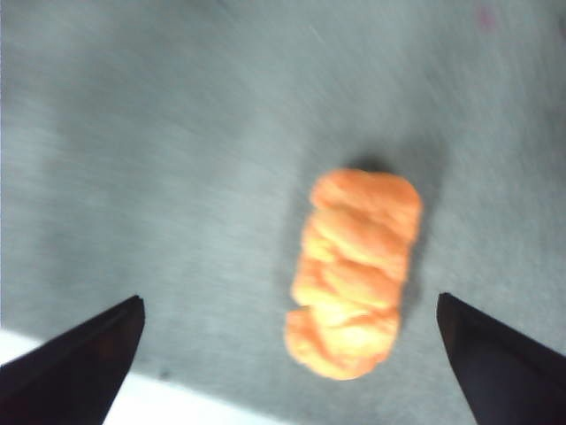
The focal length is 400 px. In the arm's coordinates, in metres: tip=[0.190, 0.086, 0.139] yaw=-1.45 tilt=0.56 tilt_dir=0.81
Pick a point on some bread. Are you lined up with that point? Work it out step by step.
Bread: pixel (355, 269)
Going straight down, the gripper lands at: (354, 277)
Gap right in the image ≈ 0.000 m
Gap up in the image ≈ 0.004 m
Image right, in the arm's axes = (cos(yaw), sin(yaw)) = (cos(-1.45), sin(-1.45)) = (0.121, -0.993)
Image up, in the arm's axes = (-sin(yaw), cos(yaw)) = (0.993, 0.121)
Move = gap right * image right + gap up * image up = 0.000 * (0.121, -0.993) + 0.004 * (0.993, 0.121) = (0.004, 0.000) m
Goal = tip + move = (0.190, 0.086) + (0.004, 0.000) = (0.194, 0.086) m
Distance to move = sqrt(0.004^2 + 0.000^2) = 0.004 m
Lined up (within 0.02 m)? 0.004 < 0.02, so yes
